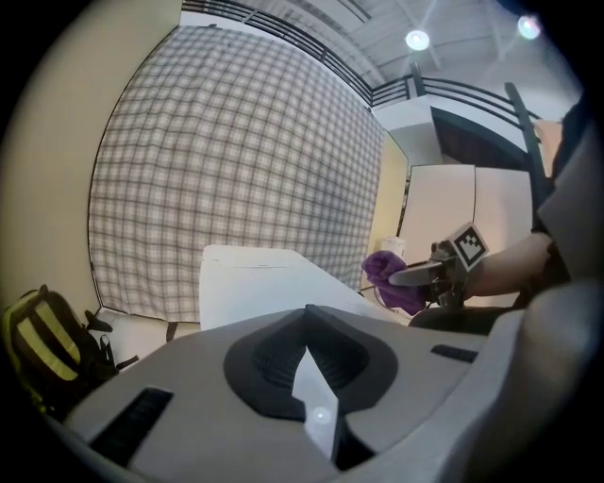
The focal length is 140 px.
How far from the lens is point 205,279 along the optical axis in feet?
0.908

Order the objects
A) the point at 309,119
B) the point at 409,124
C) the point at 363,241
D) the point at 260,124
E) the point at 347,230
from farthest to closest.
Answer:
the point at 409,124
the point at 363,241
the point at 347,230
the point at 309,119
the point at 260,124

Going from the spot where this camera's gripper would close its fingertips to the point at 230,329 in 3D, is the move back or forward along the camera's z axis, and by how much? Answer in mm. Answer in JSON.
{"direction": "back", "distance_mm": 40}

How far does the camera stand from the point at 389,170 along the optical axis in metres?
1.318

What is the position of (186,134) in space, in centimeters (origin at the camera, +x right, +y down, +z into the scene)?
(-50.3, -46.0, 42.8)

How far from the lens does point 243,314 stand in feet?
0.698

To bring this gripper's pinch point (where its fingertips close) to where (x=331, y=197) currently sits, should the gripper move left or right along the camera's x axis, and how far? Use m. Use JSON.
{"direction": "right", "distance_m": 0.183}

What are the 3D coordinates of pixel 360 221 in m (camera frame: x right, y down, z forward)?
(0.484, -0.165, 1.160)

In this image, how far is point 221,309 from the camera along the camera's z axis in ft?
0.694

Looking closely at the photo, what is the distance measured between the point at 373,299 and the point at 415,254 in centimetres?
91.3

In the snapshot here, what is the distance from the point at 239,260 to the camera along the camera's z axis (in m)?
0.432

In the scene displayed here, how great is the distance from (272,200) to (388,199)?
132.1 cm

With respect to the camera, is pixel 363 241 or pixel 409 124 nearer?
pixel 363 241

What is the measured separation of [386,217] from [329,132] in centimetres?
109.0

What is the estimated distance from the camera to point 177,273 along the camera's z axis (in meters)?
0.531

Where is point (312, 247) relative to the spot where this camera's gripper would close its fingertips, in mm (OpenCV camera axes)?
(55, -8, 799)

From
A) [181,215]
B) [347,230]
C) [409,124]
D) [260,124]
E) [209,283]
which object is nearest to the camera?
[209,283]

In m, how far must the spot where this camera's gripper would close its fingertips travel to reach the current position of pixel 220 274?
0.299

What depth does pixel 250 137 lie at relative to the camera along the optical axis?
563mm

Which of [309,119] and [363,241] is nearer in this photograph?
[309,119]

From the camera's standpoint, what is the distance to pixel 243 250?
1.773 ft

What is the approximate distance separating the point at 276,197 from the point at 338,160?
52.8 cm

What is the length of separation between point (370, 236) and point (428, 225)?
3.189ft

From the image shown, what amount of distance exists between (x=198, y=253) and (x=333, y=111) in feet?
3.884

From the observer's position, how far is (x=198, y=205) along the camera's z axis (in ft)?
1.721

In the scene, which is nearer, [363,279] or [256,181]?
[256,181]

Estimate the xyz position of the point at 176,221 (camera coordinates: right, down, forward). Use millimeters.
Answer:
(-544, -83, 493)
